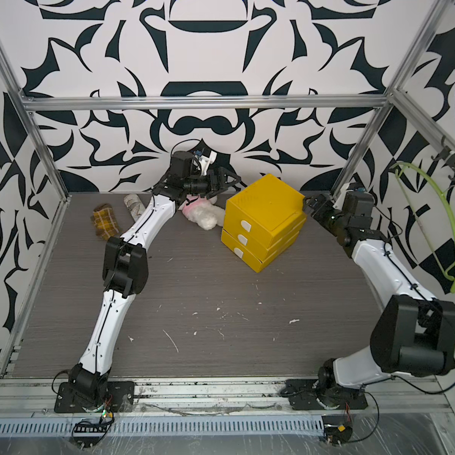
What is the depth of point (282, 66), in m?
0.879
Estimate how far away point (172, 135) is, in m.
1.064
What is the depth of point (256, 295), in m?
0.941
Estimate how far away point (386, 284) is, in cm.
51.5
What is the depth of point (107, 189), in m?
1.252
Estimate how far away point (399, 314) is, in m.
0.446
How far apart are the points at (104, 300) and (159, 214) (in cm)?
24.2
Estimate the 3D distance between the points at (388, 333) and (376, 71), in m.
0.813
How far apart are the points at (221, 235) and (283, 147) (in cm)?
42.2
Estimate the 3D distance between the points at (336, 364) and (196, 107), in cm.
84.6
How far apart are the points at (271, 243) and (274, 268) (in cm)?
17.8
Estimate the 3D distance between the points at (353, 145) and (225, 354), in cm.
89.7
